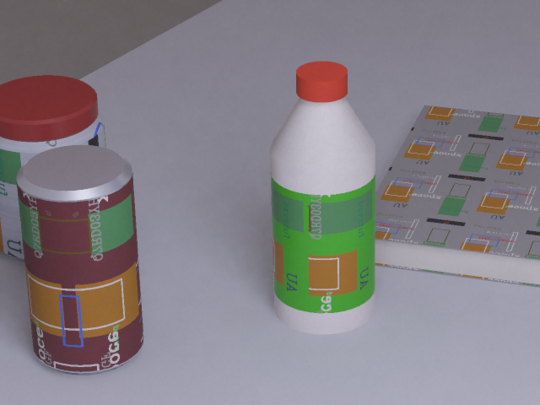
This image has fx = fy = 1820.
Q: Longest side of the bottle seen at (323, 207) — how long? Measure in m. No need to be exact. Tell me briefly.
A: 0.17 m, roughly.
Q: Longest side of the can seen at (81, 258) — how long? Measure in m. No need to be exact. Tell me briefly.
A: 0.13 m, roughly.
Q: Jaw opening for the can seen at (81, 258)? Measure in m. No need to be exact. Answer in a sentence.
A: I'd estimate 0.06 m.
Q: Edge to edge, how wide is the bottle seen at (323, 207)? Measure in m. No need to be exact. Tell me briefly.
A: Approximately 0.06 m.
